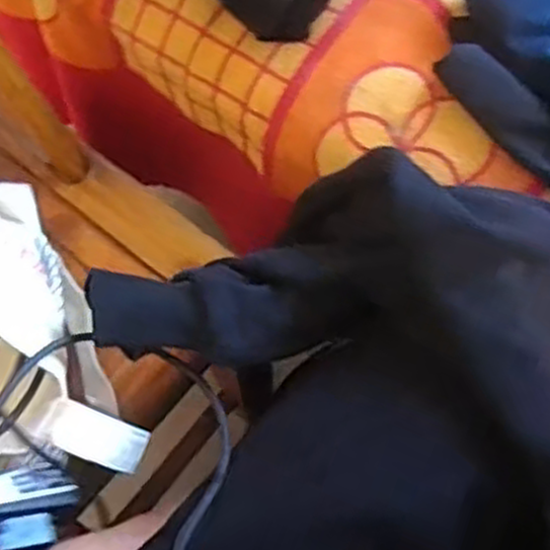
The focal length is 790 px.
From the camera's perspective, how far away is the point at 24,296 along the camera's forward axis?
48.5 cm

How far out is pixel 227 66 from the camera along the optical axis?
1.909 ft

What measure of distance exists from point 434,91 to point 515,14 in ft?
0.240

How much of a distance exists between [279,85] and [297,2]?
0.211 feet

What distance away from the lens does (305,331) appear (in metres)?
0.440

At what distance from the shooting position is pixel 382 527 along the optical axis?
392mm

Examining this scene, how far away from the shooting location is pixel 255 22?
0.537 metres

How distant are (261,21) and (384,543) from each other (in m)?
0.342

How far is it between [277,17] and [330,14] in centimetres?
5.3

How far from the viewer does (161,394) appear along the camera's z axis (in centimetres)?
57.7

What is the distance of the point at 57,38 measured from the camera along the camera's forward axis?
2.185 feet

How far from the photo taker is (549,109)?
49.5 cm

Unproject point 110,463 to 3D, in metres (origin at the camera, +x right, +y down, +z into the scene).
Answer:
(-0.090, 0.102, 0.443)

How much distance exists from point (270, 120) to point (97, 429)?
0.257m

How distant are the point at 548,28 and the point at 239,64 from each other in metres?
0.216

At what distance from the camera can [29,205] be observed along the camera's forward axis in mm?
619

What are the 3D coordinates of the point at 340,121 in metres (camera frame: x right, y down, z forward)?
(0.046, -0.109, 0.554)

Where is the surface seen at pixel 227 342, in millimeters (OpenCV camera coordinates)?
(-27, 37, 450)
